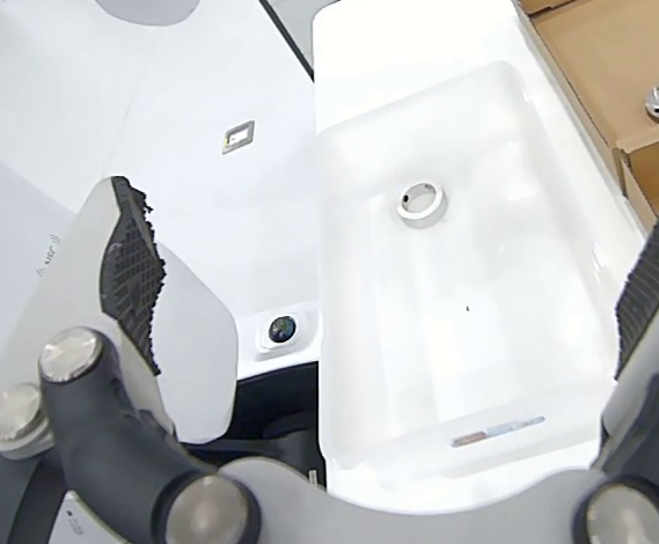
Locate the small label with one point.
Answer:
[497, 432]

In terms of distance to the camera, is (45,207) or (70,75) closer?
(45,207)

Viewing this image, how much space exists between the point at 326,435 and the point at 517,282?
0.623 feet

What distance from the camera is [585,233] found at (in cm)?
44.1

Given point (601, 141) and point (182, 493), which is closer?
point (182, 493)

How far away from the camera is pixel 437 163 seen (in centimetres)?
56.3

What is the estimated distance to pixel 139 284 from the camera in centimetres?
10.9

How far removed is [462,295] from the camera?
47.3cm

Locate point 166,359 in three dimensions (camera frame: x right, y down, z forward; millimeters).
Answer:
(-138, 69, 522)

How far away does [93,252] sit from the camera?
10.4 cm

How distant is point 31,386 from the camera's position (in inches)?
3.52

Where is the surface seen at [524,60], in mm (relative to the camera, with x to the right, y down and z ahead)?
(208, -233, 571)

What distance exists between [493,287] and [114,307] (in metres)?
0.400

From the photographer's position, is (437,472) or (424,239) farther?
(424,239)

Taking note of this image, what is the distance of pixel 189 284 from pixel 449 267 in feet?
0.832

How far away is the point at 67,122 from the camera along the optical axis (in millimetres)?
2871

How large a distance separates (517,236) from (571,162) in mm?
91

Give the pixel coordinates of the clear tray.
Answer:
(473, 353)

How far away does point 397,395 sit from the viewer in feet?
1.514
